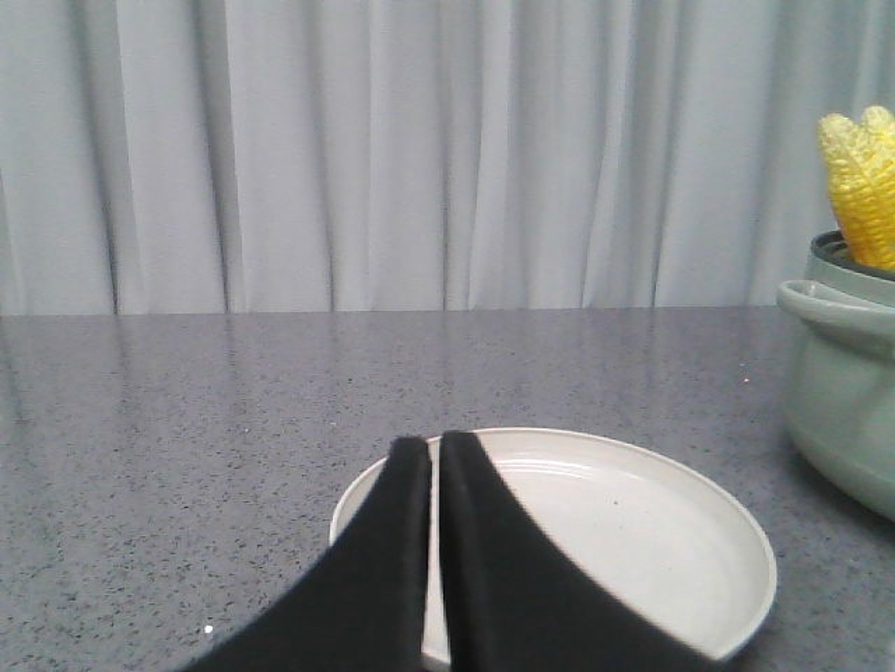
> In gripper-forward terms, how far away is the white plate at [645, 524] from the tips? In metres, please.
0.186 metres
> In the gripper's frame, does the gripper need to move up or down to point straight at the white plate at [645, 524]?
Down
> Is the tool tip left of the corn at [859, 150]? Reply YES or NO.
YES
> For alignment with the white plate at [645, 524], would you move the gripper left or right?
Right
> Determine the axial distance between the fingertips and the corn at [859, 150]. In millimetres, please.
250 millimetres
